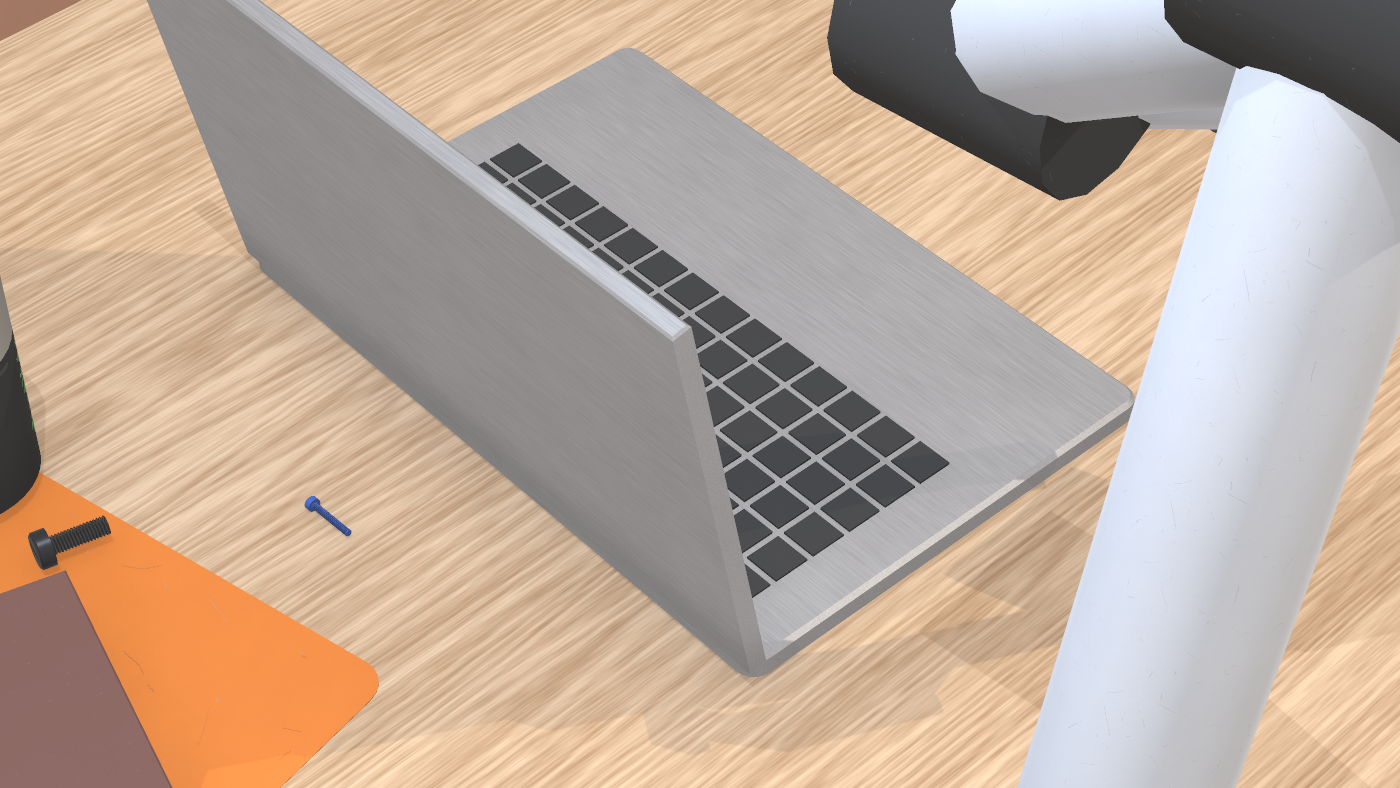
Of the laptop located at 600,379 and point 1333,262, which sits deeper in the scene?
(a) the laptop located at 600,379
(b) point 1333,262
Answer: (a)
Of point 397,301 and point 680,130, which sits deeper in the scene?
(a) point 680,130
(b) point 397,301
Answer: (a)
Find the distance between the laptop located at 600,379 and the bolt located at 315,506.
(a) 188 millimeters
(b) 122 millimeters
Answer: (a)
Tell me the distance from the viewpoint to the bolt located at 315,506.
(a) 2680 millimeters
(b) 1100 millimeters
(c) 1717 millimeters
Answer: (b)
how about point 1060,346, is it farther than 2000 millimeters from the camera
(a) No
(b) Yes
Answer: (a)
